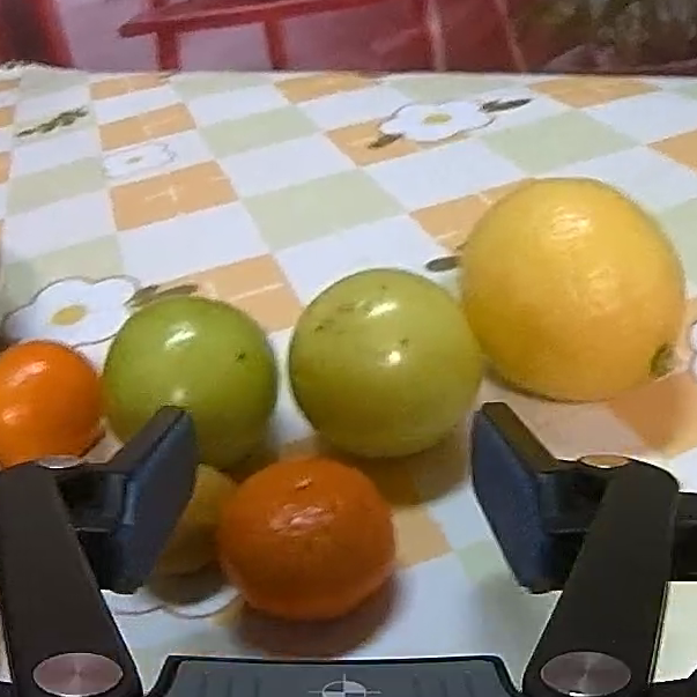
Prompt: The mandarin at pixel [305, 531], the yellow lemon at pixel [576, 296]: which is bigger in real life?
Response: yellow lemon

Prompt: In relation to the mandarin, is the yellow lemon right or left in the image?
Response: right

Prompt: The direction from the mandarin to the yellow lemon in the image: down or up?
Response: up

